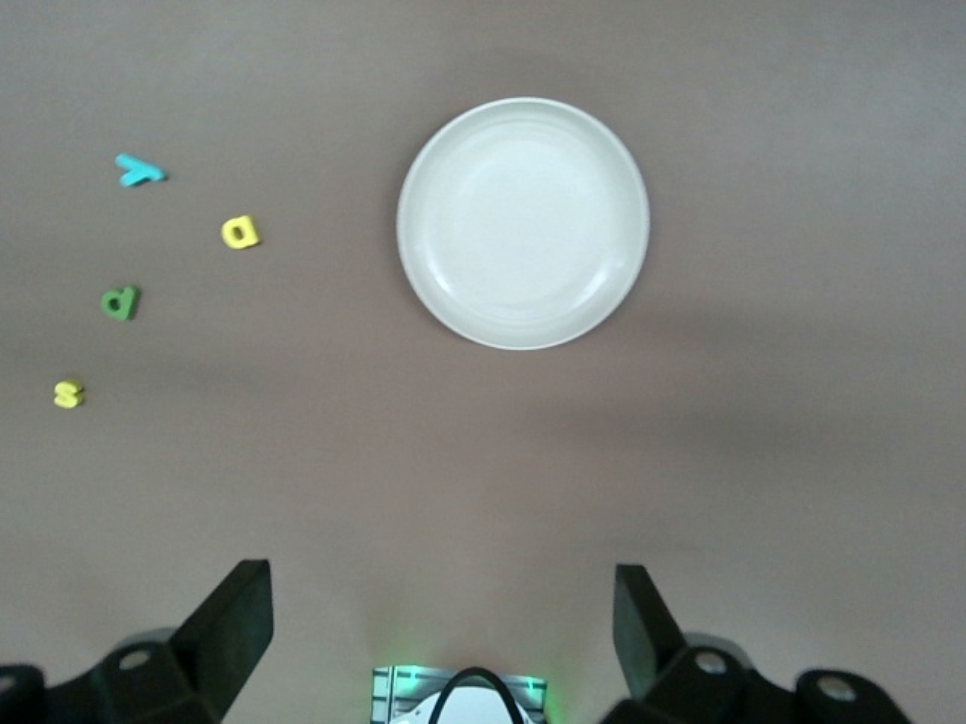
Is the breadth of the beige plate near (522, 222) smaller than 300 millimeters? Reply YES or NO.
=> YES.
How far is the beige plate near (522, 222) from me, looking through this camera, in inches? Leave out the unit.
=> 18.9
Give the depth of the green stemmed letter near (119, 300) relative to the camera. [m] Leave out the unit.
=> 0.506
